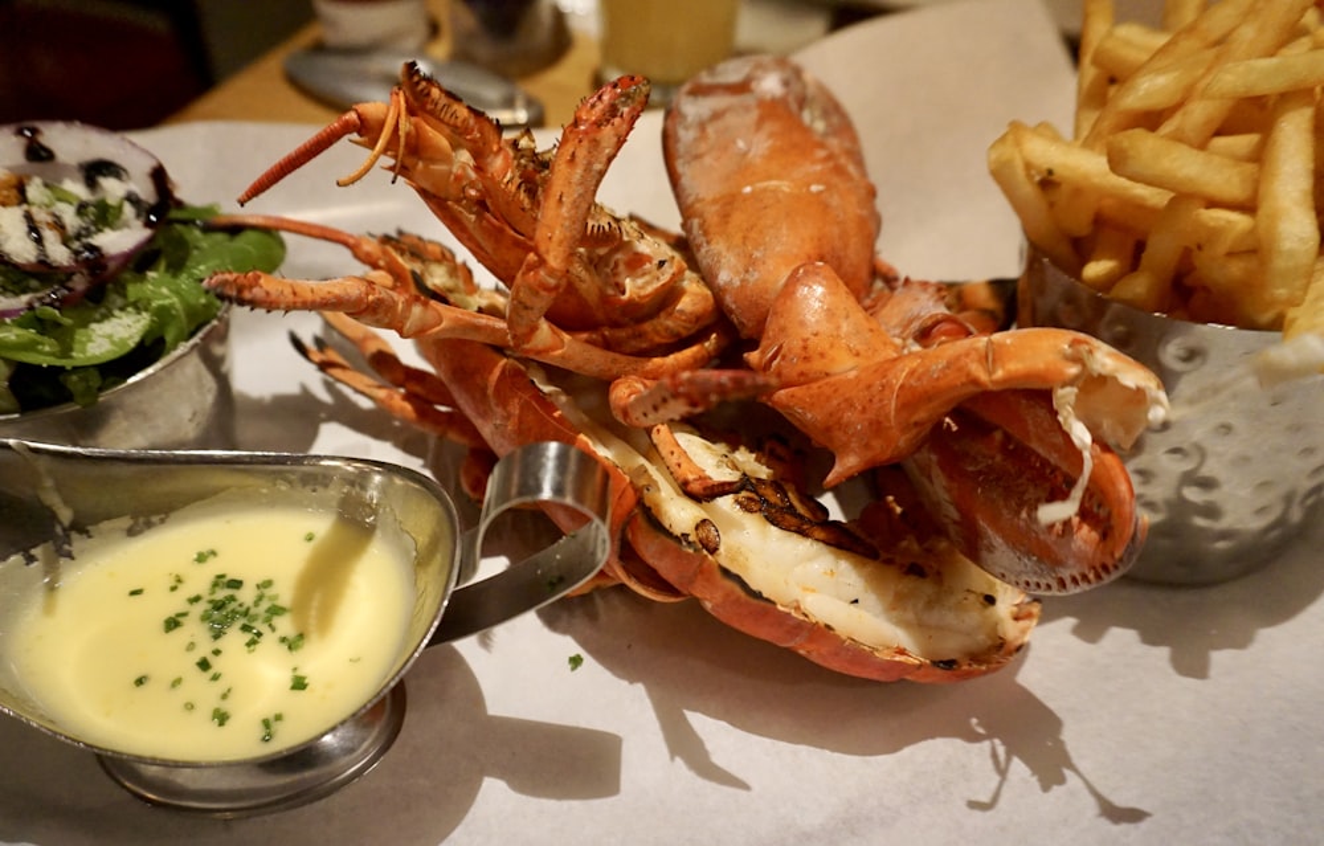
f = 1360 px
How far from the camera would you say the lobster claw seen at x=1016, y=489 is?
337 millimeters

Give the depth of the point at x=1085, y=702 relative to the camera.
363 millimeters

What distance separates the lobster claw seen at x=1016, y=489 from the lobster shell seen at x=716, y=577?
78 millimeters

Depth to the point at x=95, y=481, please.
354 millimeters

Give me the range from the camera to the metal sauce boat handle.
326 millimeters

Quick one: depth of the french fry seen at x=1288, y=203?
317 millimeters

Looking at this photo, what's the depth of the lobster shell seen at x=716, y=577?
345 millimeters

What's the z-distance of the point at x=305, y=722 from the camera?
319 millimeters

